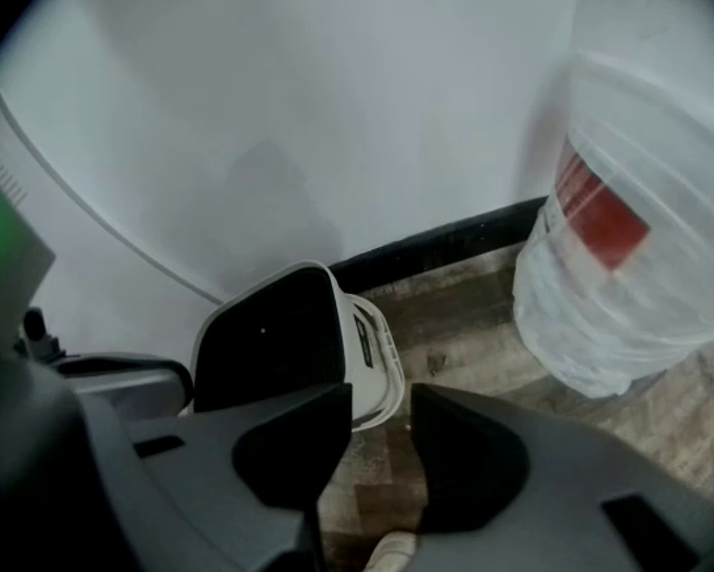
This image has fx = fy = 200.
excess range of the point at <376, 445> relative to the point at <281, 177>: 5.7 centimetres
excess range of the bin at pixel <278, 340> relative to the point at <281, 193>: 7.0 centimetres
excess range of the point at <323, 256> relative to the point at <268, 205>: 9.2 centimetres
excess range of the point at <395, 454> relative to the point at <432, 134>: 7.3 centimetres
range the bin at pixel <278, 340> to the point at <323, 256>: 15.7 centimetres
